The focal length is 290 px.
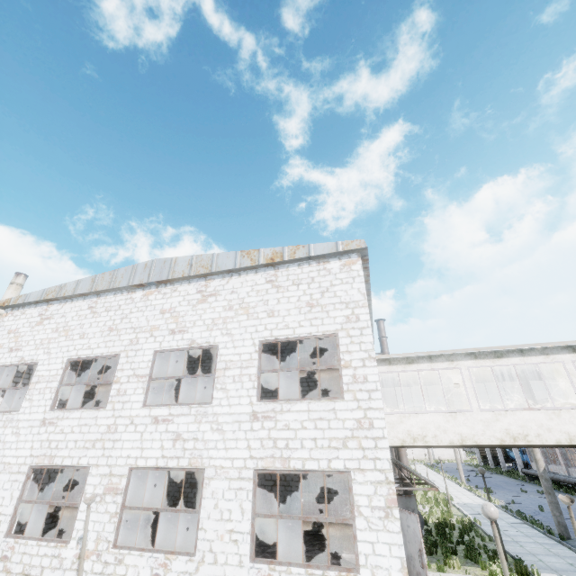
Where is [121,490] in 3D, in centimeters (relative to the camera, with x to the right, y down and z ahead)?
(-544, 662, 944)

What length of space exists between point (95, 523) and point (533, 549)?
19.2 metres

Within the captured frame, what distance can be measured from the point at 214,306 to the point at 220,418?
4.26 metres

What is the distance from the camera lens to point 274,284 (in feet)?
37.5

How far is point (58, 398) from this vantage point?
12.0 metres

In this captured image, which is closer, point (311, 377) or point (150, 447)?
point (150, 447)

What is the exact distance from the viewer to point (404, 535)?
9.57 meters

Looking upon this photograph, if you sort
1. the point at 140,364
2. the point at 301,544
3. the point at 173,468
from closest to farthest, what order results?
the point at 173,468
the point at 140,364
the point at 301,544

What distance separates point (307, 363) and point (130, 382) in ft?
35.7

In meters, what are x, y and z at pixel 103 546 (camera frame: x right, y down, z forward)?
(-5.63, 7.92, 8.81)

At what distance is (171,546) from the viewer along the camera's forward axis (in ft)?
43.4

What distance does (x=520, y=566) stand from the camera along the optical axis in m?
11.2

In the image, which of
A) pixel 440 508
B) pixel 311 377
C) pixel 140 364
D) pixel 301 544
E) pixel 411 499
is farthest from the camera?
pixel 440 508

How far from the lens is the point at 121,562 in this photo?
334 inches

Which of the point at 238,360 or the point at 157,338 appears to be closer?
the point at 238,360

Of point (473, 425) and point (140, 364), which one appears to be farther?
point (140, 364)

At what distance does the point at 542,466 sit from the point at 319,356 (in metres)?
14.1

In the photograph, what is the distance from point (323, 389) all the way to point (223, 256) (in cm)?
1077

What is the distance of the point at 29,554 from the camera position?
30.6ft

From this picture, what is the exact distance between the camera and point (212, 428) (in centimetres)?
952

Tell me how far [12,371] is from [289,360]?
50.0 feet

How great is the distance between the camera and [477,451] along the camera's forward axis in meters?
57.7

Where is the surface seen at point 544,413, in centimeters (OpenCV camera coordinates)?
(836, 410, 941)
